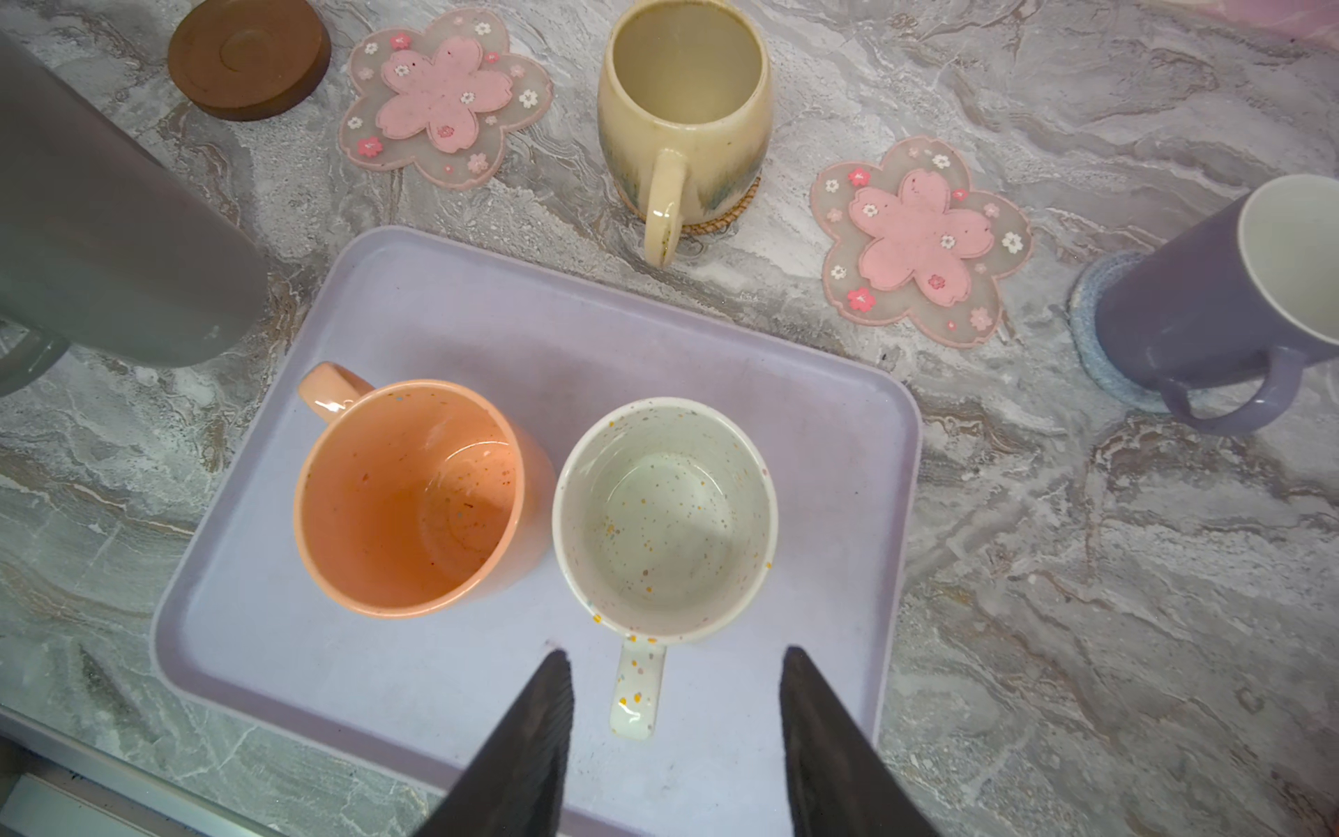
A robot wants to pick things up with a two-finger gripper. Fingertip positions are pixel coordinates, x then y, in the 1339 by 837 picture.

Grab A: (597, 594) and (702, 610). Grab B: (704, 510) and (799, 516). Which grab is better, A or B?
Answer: B

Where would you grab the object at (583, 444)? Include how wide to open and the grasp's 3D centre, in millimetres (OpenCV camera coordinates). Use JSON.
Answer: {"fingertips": [[549, 581], [751, 622]], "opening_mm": 90, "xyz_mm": [-9, 78, 205]}

